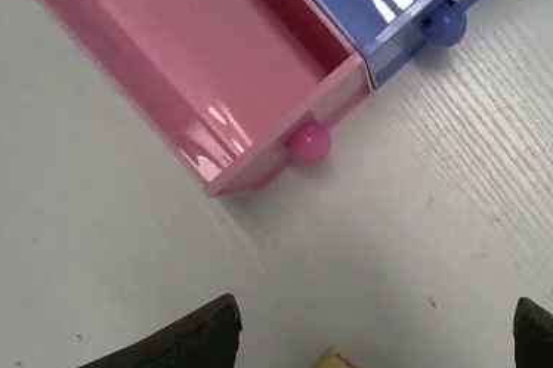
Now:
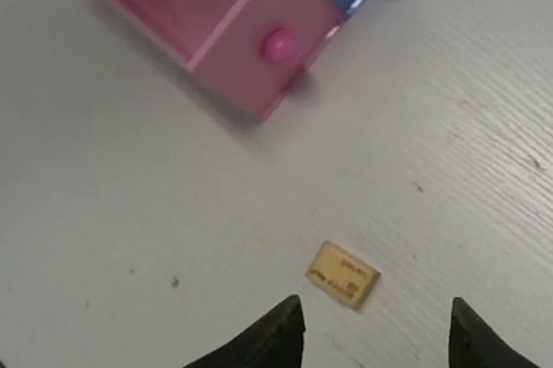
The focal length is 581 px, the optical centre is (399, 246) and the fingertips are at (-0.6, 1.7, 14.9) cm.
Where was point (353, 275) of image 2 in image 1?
out of view
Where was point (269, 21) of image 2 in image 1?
[306, 116]
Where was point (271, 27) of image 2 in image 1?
[304, 119]
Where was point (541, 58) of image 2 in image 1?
out of view
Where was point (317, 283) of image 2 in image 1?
out of view
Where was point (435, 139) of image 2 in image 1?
[459, 254]
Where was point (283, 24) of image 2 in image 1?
[316, 116]
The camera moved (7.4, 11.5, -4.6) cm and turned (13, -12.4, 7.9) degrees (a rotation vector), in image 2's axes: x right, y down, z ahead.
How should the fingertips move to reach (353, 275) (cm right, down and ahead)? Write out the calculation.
Same point in image 1: out of view, so can't triangulate
Depth ≈ 29.9 cm
Right of the camera = (x - centre x) · depth / focal length = (353 - 399) · 29.9 / 581 = -2.4 cm
Down from the camera = (y - centre y) · depth / focal length = (275 - 246) · 29.9 / 581 = 1.5 cm
From the fingertips = (right, down, depth) - fingertips = (-2.4, 1.5, 29.9) - (-0.6, 1.7, 14.9) = (-1.8, -0.2, 15.0) cm
Would the fingertips close on that exact spot? no
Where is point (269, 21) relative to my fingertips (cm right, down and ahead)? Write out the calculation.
Same point in image 1: (306, 116)
Lens distortion: small
Corrected for the turn = (306, 116) rotated by (-13, 12.4, -7.9) degrees = (426, 256)
Shift in y = 256 - 21 = 235 px
Pixels from centre = 256 - 246 = 10 px
Depth = (focal length · move down - pixels from centre · move ahead) / shift = (581 · 11.5 - 10 · (-4.6)) / 235 = (6681.5 - (-46)) / 235 = 6727.5 / 235 = 28.6 cm
Right of the camera = (x - centre x) · depth / focal length = (269 - 399) · 28.6 / 581 = -6.4 cm
Down from the camera = (y - centre y) · depth / focal length = (21 - 246) · 28.6 / 581 = -11.1 cm
From the fingertips = (right, down, depth) - fingertips = (-6.4, -11.1, 28.6) - (-0.6, 1.7, 14.9) = (-5.8, -12.8, 13.7) cm
Would the fingertips close on that exact spot? no
